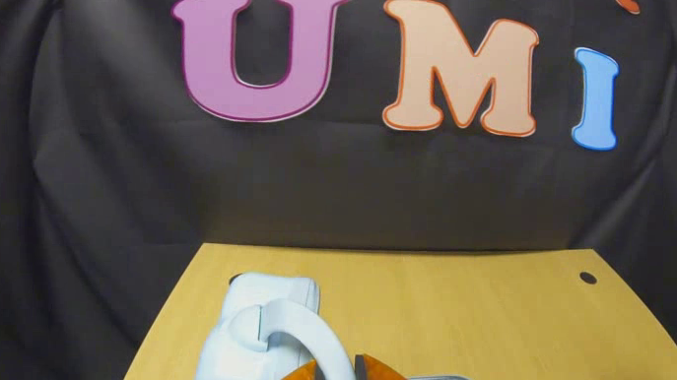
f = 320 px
sensor-to-point (x=557, y=181) distance - 620 mm
depth at point (x=167, y=185) - 601 mm
wooden table (x, y) - (x=466, y=311)
